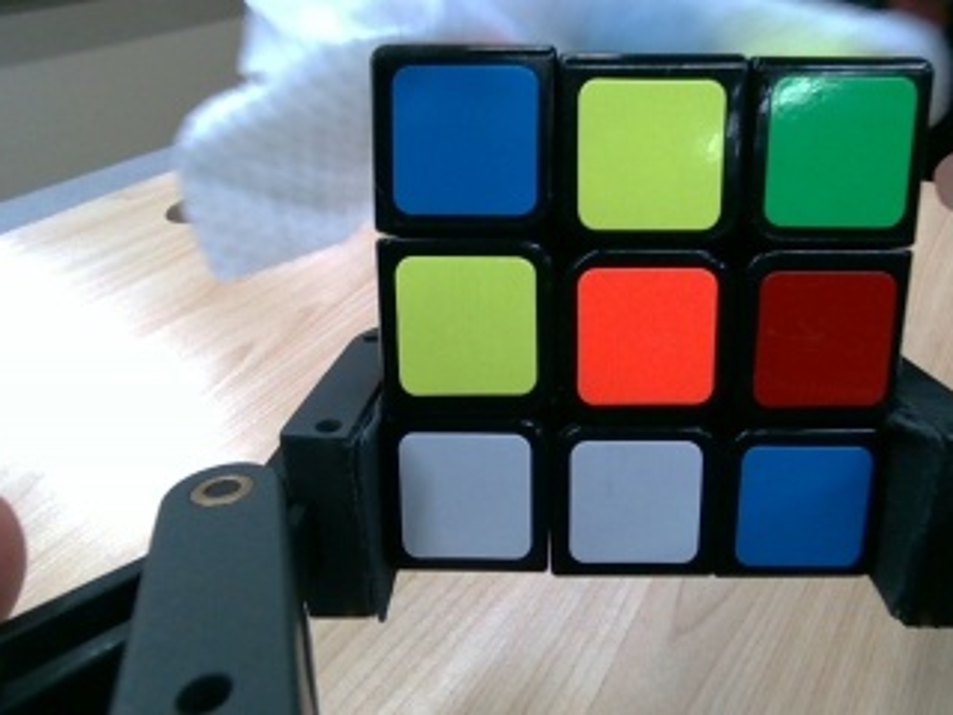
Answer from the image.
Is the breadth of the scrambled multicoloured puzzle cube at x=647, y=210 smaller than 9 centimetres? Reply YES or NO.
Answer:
YES
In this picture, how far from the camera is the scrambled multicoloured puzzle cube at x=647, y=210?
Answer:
roughly 0.071 metres
